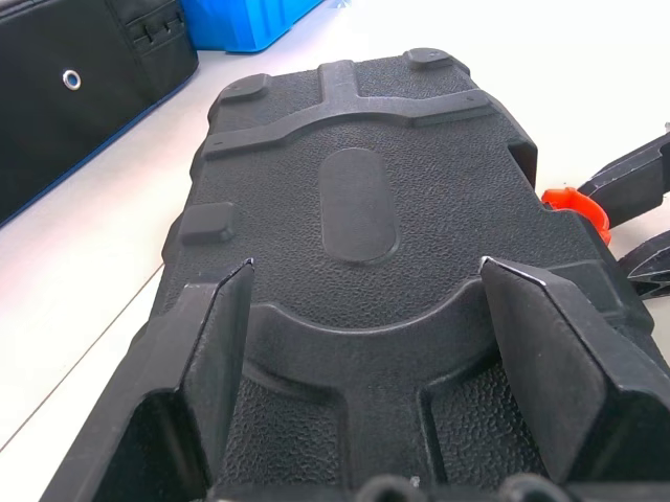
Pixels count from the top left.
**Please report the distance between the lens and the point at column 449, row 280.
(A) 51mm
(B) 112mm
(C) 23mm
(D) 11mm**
B

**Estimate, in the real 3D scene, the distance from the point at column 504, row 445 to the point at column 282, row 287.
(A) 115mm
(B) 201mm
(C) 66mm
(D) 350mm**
C

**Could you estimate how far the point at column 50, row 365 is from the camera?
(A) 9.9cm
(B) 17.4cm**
B

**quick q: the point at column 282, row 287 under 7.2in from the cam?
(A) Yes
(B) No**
A

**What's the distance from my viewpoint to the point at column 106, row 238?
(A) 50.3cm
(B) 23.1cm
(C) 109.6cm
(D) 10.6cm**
B

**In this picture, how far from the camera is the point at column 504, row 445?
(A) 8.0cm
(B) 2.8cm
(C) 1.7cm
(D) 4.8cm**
A

